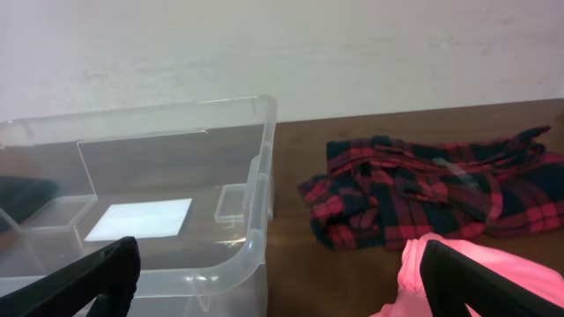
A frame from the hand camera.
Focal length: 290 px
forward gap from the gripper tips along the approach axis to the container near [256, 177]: 12 centimetres
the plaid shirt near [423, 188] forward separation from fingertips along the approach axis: 19 centimetres
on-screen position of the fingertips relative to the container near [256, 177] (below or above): below
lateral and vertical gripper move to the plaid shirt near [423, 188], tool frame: 15 centimetres right, 8 centimetres down
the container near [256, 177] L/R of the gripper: left
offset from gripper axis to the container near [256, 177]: 2 centimetres left, 3 centimetres down
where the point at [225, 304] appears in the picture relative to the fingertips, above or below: below
